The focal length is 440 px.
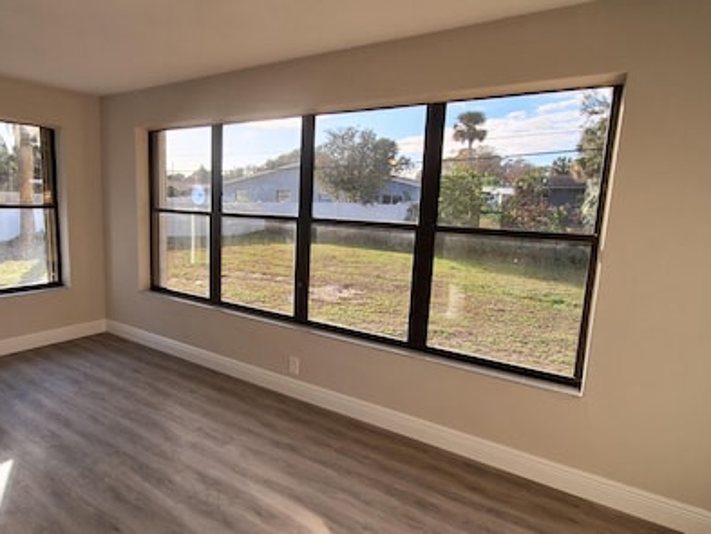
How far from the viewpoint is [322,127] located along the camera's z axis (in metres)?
3.04

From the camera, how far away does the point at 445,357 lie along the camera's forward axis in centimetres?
282

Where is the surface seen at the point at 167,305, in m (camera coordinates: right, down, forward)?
(-1.75, 0.35, 3.79)

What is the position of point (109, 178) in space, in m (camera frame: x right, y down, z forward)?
(-2.46, -0.88, 3.99)

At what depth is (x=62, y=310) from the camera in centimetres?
387

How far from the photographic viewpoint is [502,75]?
2.40 meters

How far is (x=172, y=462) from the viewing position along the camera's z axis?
2.26 metres

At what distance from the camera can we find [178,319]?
12.3 ft

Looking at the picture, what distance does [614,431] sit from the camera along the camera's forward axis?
7.86 ft

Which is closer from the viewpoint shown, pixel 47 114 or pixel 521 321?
pixel 521 321

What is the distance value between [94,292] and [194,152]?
1857mm

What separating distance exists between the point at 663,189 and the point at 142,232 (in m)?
3.78

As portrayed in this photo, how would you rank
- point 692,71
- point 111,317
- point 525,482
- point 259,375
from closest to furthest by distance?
point 692,71
point 525,482
point 259,375
point 111,317

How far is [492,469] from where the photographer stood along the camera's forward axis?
260 centimetres

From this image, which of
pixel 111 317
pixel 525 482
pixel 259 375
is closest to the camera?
pixel 525 482

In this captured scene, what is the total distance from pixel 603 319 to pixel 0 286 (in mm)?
4513

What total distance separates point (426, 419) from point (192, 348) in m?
2.06

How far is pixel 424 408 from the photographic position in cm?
280

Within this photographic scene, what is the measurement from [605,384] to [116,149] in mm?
4159

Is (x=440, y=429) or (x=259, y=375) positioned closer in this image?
(x=440, y=429)

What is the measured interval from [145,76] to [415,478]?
3.37 metres

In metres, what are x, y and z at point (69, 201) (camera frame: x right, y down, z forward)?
(-2.75, -0.62, 3.77)

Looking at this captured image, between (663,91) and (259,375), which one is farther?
(259,375)
